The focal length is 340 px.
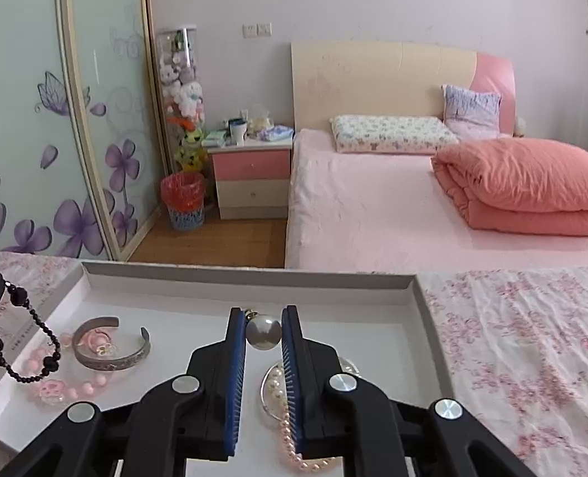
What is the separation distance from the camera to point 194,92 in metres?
1.812

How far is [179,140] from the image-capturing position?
197.3cm

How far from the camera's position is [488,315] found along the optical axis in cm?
27.7

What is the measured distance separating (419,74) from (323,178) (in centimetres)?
106.9

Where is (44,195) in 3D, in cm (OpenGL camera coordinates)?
(-95.0, 16.1, -105.5)

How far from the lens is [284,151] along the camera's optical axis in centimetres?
179.0

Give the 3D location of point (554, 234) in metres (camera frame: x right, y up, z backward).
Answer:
(0.915, 0.007, -0.947)

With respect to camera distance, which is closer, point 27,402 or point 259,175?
point 27,402

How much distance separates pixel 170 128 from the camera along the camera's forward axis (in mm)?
1972

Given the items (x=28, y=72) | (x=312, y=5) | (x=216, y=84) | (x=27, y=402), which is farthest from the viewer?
(x=216, y=84)

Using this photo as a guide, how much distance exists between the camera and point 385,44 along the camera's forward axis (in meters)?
1.749

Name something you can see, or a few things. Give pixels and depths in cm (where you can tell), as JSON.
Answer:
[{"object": "silver cuff", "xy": [112, 354], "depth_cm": 23.4}, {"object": "shallow white tray", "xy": [421, 318], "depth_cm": 25.4}, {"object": "pink bead bracelet", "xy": [64, 388]}, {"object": "big pearl earring", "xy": [263, 332], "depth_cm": 11.8}, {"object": "black bead bracelet", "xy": [23, 338]}]

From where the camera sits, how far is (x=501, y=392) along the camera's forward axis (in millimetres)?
204

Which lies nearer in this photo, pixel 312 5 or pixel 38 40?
pixel 38 40

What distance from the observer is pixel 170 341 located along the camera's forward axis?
0.852ft

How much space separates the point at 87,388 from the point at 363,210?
1.025 metres

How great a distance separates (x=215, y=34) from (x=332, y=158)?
109.9cm

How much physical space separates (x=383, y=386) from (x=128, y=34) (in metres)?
2.068
